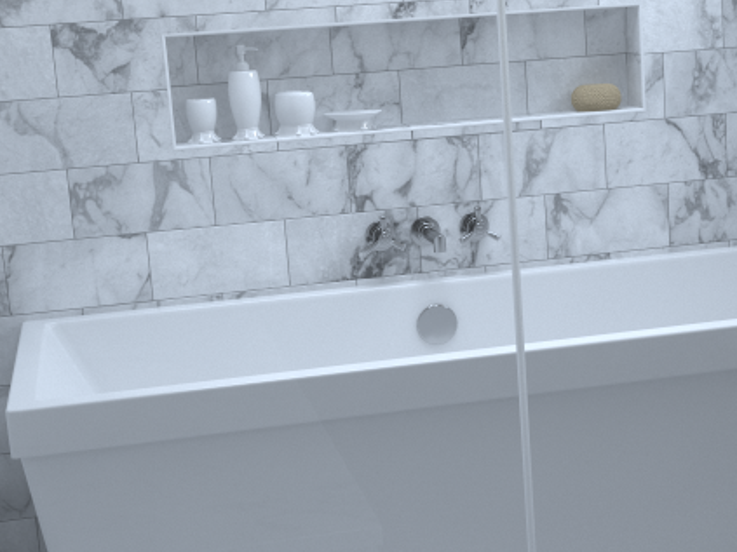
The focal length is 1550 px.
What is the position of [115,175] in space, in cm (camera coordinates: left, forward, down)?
(87, 545, -35)

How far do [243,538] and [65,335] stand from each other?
4.06 feet

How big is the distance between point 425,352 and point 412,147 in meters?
0.74

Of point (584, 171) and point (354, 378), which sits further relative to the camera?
point (584, 171)

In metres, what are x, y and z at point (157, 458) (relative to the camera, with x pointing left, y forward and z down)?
(0.61, 4.53, 0.53)

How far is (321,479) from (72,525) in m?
0.74

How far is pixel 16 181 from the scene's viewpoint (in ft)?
18.0

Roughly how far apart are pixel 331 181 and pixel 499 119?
2.03 ft

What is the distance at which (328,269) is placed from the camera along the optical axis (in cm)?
528

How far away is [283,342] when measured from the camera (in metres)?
5.19

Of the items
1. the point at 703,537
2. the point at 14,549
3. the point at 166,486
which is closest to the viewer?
the point at 703,537

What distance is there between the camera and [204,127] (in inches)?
216

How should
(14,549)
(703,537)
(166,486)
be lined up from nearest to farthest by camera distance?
1. (703,537)
2. (166,486)
3. (14,549)

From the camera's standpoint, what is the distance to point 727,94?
17.5 ft

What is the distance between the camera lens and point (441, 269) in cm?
524

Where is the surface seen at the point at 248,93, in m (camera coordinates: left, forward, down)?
(0.42, 5.48, -0.64)

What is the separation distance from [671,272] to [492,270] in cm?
60

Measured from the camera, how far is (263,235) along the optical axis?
5334mm

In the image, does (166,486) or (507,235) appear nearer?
(166,486)

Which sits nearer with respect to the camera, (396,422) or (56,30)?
(396,422)

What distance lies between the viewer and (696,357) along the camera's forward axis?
4.34m

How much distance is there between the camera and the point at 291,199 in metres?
5.35

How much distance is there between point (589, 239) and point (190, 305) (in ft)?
4.50
